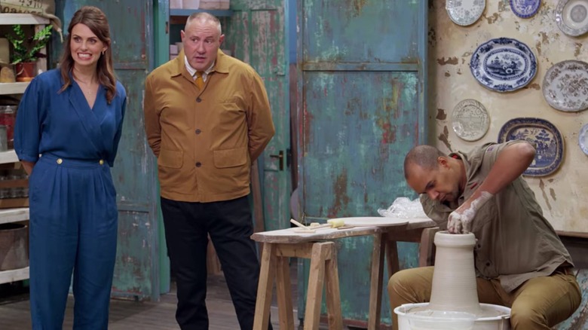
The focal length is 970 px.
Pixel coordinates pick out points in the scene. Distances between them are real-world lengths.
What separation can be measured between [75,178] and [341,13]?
1.88 m

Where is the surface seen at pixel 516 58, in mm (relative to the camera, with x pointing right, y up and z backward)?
(1166, 558, -5066)

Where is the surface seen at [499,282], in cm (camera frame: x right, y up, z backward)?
(87, -50, -410)

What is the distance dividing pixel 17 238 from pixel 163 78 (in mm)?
2007

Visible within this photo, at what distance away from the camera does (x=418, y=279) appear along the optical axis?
13.8ft

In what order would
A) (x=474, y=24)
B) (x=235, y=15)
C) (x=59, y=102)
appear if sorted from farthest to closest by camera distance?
(x=235, y=15) > (x=474, y=24) > (x=59, y=102)

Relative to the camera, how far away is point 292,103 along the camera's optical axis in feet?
24.8

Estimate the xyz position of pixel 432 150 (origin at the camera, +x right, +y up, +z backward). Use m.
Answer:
(0.57, 0.06, -4.01)

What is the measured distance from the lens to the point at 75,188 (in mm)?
4391

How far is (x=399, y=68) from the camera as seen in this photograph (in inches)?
209

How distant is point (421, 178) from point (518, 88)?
1.33m

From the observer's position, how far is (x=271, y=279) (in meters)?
4.24

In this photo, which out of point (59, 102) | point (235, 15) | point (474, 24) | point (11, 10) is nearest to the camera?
point (59, 102)

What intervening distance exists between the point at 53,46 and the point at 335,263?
3329 millimetres

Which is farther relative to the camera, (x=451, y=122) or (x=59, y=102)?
(x=451, y=122)

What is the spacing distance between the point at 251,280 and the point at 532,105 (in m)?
1.73

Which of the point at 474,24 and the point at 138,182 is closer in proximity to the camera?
the point at 474,24

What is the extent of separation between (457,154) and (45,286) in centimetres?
194

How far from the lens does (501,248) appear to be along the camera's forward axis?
4031 mm

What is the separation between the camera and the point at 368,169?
5461 millimetres

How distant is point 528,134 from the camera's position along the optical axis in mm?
5066

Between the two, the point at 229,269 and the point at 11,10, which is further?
the point at 11,10

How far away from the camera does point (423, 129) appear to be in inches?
207
